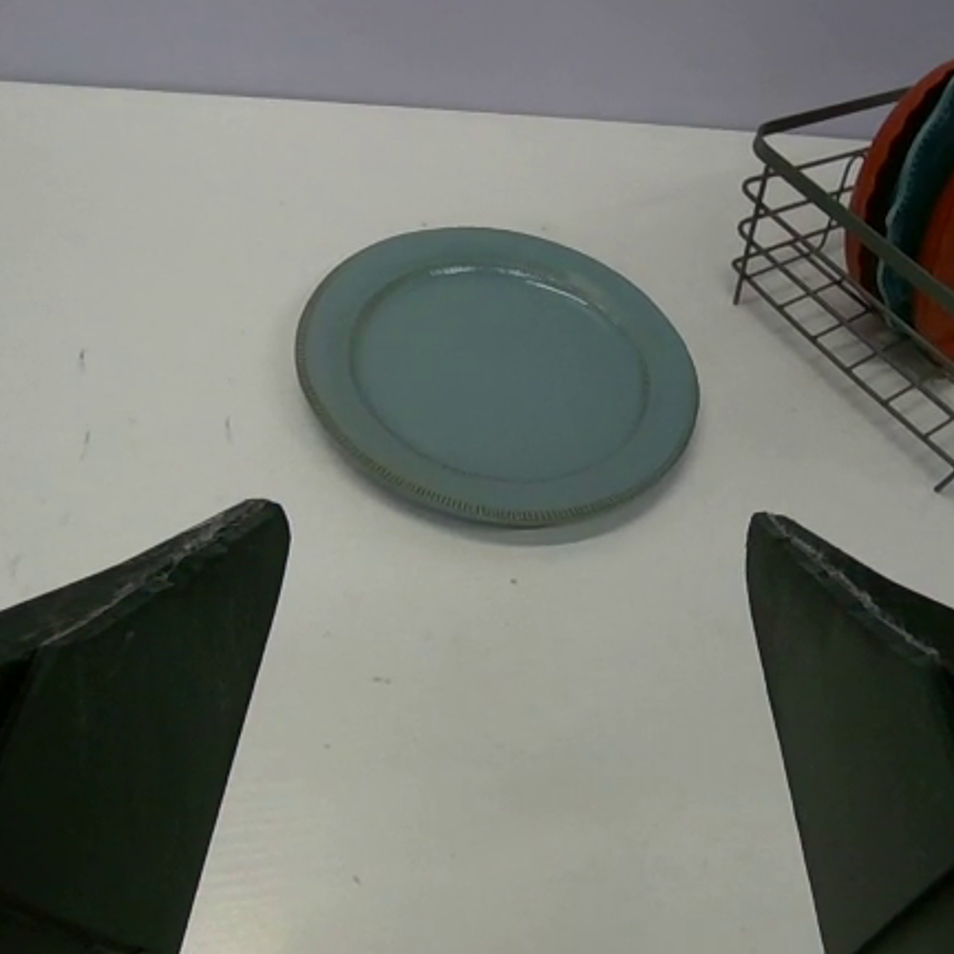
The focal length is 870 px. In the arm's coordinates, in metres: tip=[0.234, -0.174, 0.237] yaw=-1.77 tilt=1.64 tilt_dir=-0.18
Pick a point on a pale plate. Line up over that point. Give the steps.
Pale plate: pixel (497, 374)
Going straight down, the gripper lands at: (379, 895)
Offset right in the picture ≈ 0.026 m
Offset up in the picture ≈ 0.260 m
Picture right, in the arm's axes = (cos(yaw), sin(yaw)) = (cos(-1.77), sin(-1.77)) = (-0.198, -0.980)
Picture up, in the arm's axes = (-sin(yaw), cos(yaw)) = (0.980, -0.198)
Move = offset right × picture right + offset up × picture up = 0.026 × (-0.198, -0.980) + 0.260 × (0.980, -0.198) = (0.250, -0.077) m
Goal = tip + move = (0.234, -0.174) + (0.250, -0.077) = (0.484, -0.251) m
Length of the move = √(0.250² + (-0.077)²) = 0.262 m
Lined up already (within 0.02 m)? 0.262 ≥ 0.02, so no
